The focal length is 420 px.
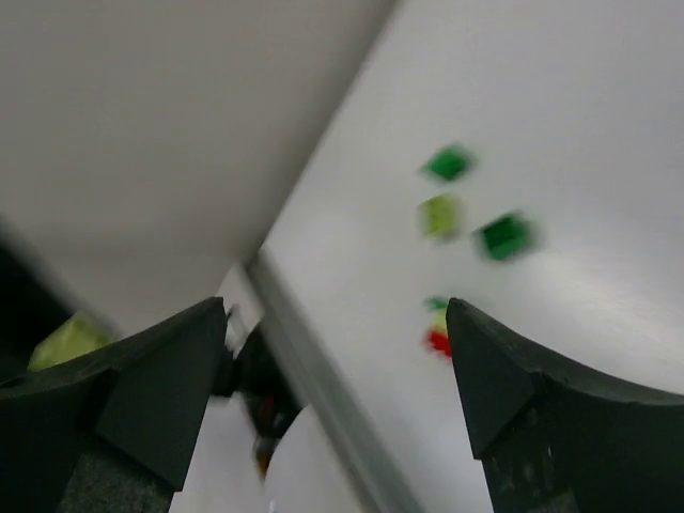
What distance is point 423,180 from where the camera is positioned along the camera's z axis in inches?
21.78

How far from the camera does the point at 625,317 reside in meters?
0.332

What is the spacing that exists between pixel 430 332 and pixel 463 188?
0.180m

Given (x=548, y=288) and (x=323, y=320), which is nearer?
(x=548, y=288)

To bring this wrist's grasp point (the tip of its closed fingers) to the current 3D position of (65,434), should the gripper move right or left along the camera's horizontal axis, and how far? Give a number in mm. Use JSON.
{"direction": "left", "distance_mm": 41}

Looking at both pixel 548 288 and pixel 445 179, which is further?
pixel 445 179

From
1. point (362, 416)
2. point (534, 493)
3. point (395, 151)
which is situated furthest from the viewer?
point (395, 151)

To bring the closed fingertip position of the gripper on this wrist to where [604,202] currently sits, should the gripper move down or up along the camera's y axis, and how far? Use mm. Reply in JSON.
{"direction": "up", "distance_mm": 65}

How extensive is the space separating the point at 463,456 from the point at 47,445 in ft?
1.323

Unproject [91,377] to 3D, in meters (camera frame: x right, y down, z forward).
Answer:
(-0.048, 0.023, 0.077)

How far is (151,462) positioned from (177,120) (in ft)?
2.322

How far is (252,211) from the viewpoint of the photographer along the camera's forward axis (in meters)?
0.837

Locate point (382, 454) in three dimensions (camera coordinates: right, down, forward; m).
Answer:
(0.035, 0.227, 0.471)

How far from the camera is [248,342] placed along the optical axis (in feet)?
2.323

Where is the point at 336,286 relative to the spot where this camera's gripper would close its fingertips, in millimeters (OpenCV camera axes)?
(-17, 30, 472)

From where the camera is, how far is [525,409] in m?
0.083

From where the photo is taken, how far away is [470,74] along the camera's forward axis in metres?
0.548

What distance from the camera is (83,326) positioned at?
257 millimetres

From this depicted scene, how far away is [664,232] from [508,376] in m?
0.324

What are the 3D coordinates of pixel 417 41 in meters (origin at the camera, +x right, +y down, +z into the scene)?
(0.104, -0.336, 0.659)

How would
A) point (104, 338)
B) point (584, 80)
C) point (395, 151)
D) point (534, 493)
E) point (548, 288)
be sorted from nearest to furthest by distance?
1. point (534, 493)
2. point (104, 338)
3. point (548, 288)
4. point (584, 80)
5. point (395, 151)

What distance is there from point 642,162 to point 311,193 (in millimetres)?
515

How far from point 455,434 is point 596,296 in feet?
0.609

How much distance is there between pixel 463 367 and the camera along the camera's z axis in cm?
12.9

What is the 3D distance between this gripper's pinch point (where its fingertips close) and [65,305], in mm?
220

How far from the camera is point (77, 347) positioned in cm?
24.8

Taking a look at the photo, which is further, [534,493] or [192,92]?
[192,92]
